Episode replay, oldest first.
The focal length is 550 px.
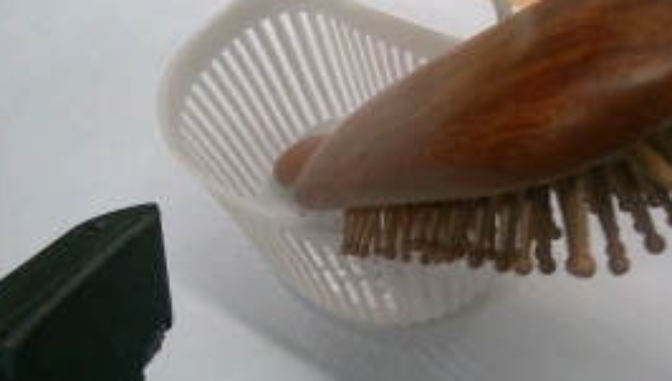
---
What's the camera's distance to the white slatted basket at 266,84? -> about 25.5 centimetres
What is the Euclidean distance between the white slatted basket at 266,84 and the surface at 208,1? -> about 17.8 centimetres
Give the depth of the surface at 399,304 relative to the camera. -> about 21.2 centimetres
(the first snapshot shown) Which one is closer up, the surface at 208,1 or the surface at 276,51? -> the surface at 276,51
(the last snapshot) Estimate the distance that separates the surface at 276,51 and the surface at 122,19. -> about 21.1 centimetres
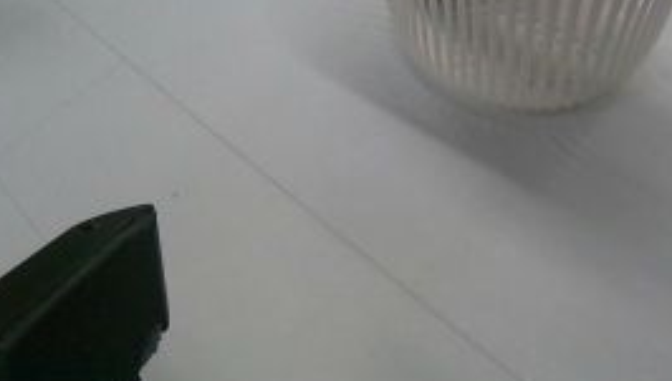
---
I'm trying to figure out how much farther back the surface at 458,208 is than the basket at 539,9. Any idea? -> about 3.5 centimetres
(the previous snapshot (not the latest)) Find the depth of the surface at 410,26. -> about 19.6 centimetres
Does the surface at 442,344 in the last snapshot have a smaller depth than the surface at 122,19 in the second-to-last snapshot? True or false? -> true
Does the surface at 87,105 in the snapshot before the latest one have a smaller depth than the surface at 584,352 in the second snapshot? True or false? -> false
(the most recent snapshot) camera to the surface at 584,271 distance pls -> about 20.1 centimetres
